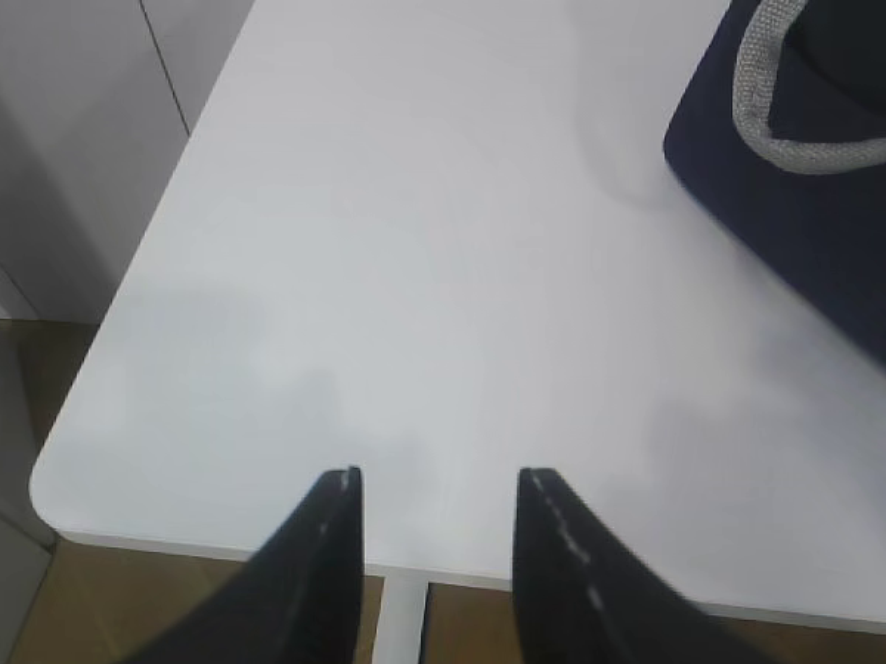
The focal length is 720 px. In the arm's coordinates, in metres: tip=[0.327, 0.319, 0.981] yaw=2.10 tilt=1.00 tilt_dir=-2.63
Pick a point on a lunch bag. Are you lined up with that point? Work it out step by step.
Lunch bag: at (824, 194)
Going straight down, the gripper lands: below the image
Error right in the image ≈ 0.179 m
Error up in the image ≈ 0.201 m
Image right, in the arm's axes = (cos(yaw), sin(yaw)) = (cos(2.10), sin(2.10)) = (-0.505, 0.863)
Image up, in the arm's axes = (-sin(yaw), cos(yaw)) = (-0.863, -0.505)
Move = error right × image right + error up × image up = 0.179 × (-0.505, 0.863) + 0.201 × (-0.863, -0.505) = (-0.264, 0.053) m
Target = tip + move = (0.327, 0.319) + (-0.264, 0.053) = (0.063, 0.372) m
Distance to move = √((-0.264)² + 0.053²) = 0.269 m
Lined up (within 0.02 m)? 0.269 ≥ 0.02, so no
